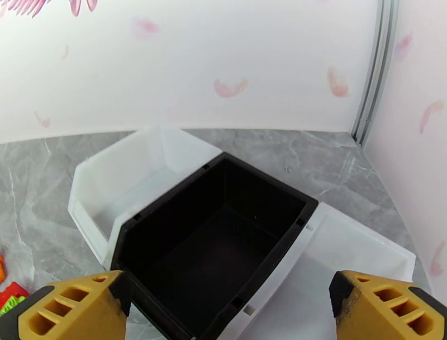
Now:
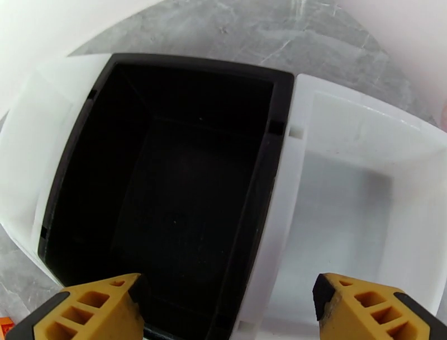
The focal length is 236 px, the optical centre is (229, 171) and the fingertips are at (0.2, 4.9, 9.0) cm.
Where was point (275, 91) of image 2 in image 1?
[306, 206]
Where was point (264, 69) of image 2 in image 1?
[304, 195]
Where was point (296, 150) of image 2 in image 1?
[306, 237]
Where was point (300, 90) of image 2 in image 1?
[318, 209]
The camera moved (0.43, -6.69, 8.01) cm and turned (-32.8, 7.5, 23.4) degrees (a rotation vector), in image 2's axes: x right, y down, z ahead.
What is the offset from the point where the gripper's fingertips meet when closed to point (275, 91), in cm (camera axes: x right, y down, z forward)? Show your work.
Same point in image 1: (306, 206)
Lens distortion: too large to triangulate
Depth ~ 10.8 cm
Right of the camera ~ 2.2 cm
Down from the camera ~ -3.8 cm
Offset = (right, down, depth) - fingertips = (2.2, -3.8, 10.8) - (0.2, 4.9, 9.0) = (2.0, -8.7, 1.8) cm
Is that point where the fingertips would close? no
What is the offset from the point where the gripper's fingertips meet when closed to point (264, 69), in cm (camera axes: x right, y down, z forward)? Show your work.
Same point in image 1: (304, 195)
Lens distortion: too large to triangulate
Depth ~ 11.2 cm
Right of the camera ~ 1.8 cm
Down from the camera ~ -5.2 cm
Offset = (right, down, depth) - fingertips = (1.8, -5.2, 11.2) - (0.2, 4.9, 9.0) = (1.6, -10.1, 2.2) cm
Is that point where the fingertips would close? no
